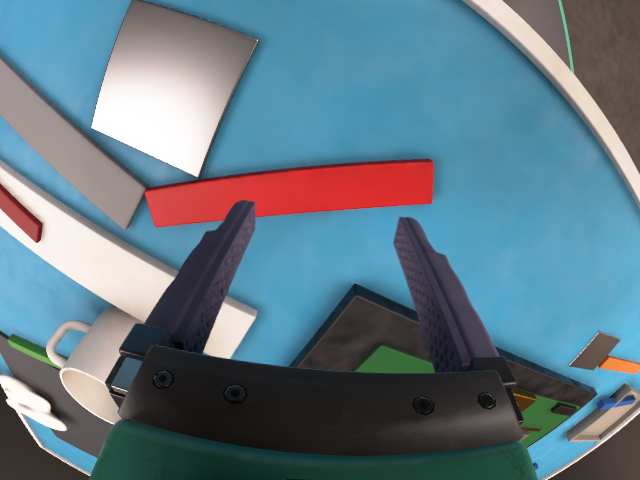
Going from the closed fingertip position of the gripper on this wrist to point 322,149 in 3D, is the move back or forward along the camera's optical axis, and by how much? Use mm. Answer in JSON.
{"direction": "forward", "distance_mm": 46}

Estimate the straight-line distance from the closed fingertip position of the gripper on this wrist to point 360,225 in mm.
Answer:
78

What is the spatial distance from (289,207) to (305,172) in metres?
0.029

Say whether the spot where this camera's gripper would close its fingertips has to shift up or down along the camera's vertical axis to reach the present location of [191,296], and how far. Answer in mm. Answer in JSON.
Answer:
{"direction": "down", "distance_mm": 27}

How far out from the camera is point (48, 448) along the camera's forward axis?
0.710 metres

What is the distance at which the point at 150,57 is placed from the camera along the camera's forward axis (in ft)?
0.573

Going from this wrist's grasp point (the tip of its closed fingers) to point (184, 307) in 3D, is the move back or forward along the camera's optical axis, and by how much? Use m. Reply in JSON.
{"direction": "back", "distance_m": 0.082}

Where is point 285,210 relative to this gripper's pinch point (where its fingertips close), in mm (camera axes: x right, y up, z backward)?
(-28, 12, -57)

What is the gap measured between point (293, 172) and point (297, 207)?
0.086ft

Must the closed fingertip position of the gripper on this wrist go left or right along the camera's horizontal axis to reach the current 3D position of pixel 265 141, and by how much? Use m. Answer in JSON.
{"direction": "left", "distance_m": 0.042}

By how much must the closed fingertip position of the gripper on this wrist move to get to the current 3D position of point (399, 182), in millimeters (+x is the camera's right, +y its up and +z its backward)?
(52, 31, -45)

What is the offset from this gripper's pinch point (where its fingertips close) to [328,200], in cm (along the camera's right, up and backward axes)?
(0.3, 1.9, -5.3)

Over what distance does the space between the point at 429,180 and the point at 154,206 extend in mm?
210

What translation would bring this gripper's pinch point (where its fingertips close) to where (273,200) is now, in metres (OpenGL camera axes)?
(-0.037, 0.019, -0.054)

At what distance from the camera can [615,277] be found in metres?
0.265

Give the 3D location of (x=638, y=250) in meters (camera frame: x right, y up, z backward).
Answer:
(0.395, -0.013, -0.247)

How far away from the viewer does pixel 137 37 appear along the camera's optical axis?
166mm

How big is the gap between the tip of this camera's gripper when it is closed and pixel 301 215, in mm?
73

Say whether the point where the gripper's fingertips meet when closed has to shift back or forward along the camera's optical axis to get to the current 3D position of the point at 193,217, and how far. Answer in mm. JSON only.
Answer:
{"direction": "forward", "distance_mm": 61}

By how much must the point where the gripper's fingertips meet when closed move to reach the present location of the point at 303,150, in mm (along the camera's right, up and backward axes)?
(-15, 53, -46)
